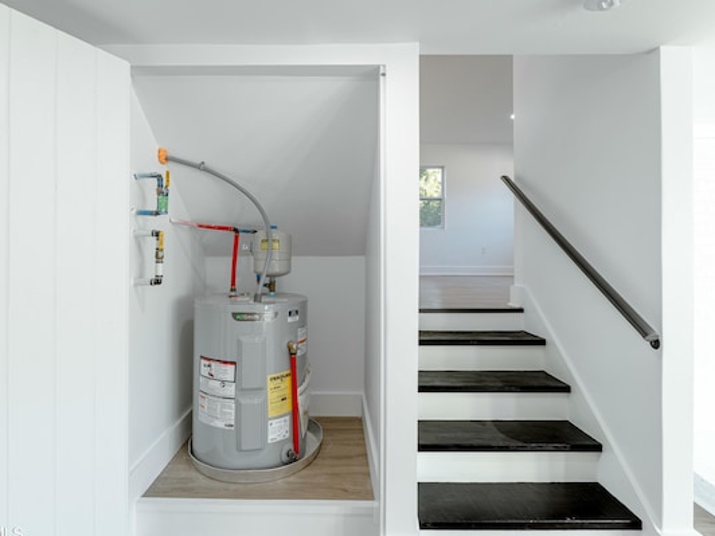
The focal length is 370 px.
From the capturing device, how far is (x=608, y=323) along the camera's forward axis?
1.71 m

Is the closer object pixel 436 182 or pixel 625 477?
pixel 625 477

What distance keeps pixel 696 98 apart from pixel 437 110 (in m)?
4.05

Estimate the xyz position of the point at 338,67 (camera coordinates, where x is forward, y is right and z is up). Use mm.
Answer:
(1394, -78, 743)

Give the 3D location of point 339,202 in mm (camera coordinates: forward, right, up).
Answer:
(2011, -106, 353)

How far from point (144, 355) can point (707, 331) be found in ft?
10.3

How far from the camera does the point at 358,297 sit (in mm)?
2438

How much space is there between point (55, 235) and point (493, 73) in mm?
4826

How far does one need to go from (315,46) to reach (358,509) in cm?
179

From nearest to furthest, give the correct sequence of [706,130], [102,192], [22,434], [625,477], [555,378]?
[22,434]
[102,192]
[625,477]
[555,378]
[706,130]

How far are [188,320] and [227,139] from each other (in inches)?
40.4

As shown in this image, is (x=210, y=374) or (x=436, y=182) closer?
(x=210, y=374)

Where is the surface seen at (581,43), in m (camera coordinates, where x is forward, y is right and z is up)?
(1.43, 0.80, 0.81)

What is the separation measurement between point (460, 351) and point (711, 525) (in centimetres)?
122

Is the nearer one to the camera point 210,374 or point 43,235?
point 43,235

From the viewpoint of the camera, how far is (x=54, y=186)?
40.4 inches

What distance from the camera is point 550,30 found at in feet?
4.35

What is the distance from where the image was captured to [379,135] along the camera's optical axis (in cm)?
141

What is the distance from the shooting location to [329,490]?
61.6 inches

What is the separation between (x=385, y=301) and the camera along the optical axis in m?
1.37

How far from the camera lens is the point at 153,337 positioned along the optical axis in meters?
1.63

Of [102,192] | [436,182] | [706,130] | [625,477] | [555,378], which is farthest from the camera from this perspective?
[436,182]

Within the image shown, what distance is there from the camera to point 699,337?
241 centimetres
